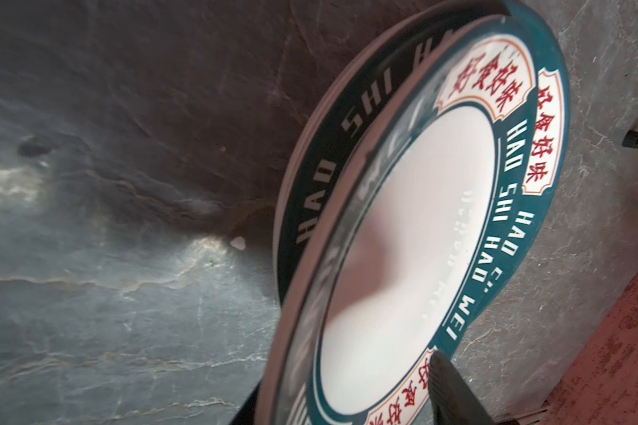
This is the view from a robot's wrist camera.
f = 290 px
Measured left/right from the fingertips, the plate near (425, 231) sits 1.2 in to the right.
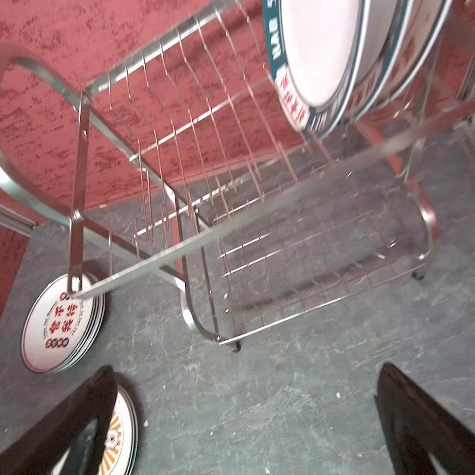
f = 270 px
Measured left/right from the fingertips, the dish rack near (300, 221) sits 4.3 in to the right.
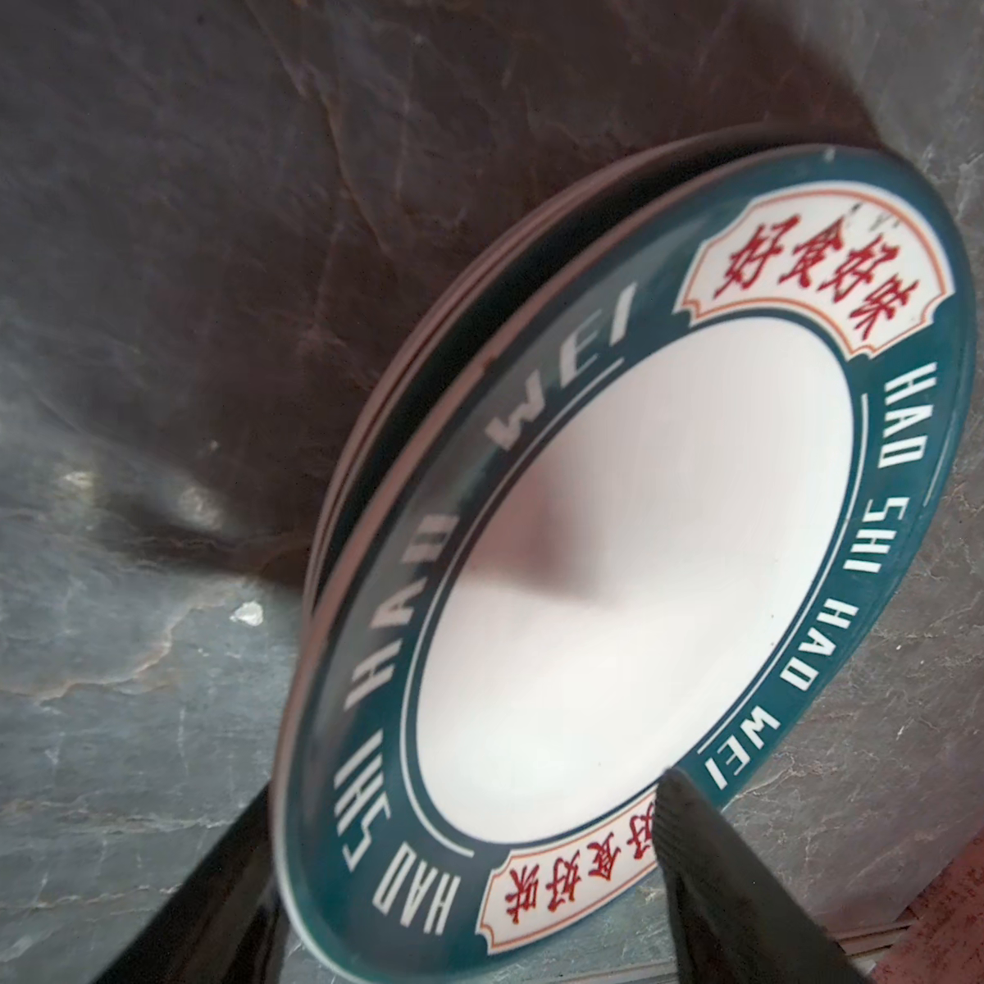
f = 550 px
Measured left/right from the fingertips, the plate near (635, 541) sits 1.4 in to the right.
